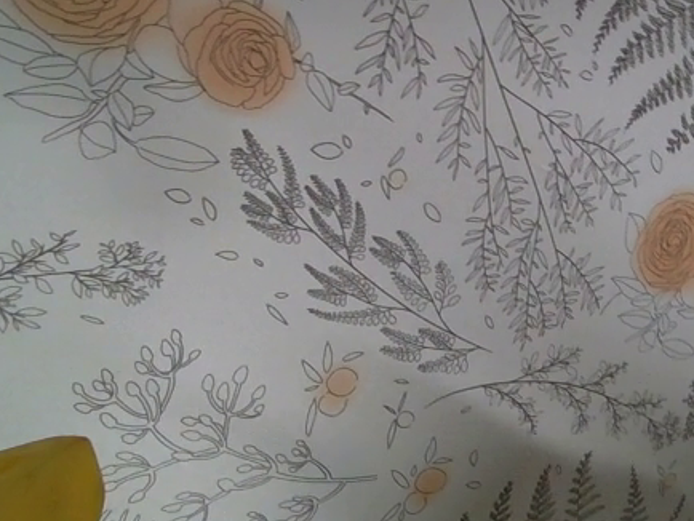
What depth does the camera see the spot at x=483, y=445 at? Around 23.2 cm.
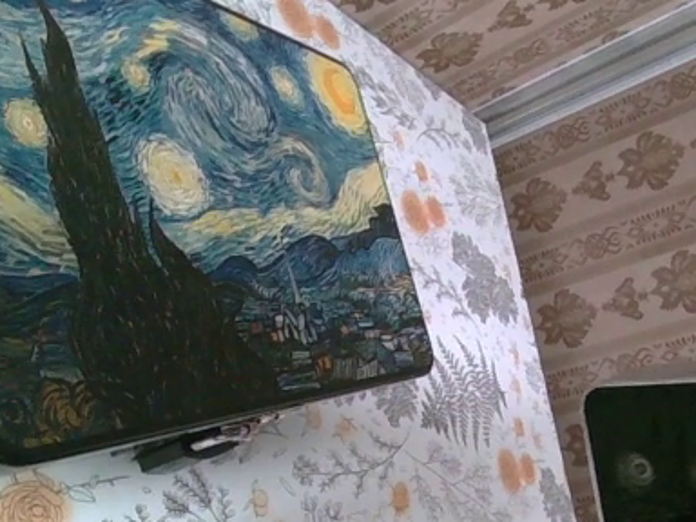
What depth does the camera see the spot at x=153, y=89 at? Around 27.3 cm.
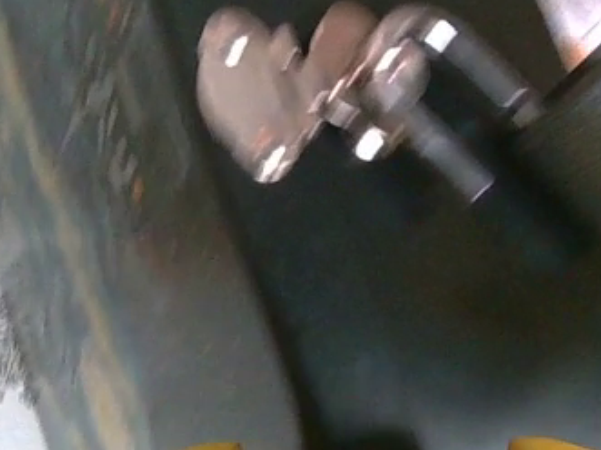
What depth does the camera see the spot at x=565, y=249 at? Around 11.8 cm.
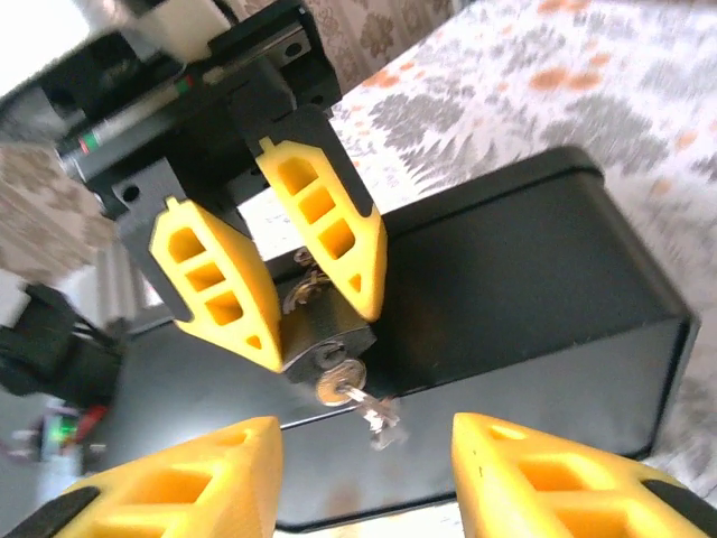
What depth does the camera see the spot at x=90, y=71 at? Around 10.3 cm.
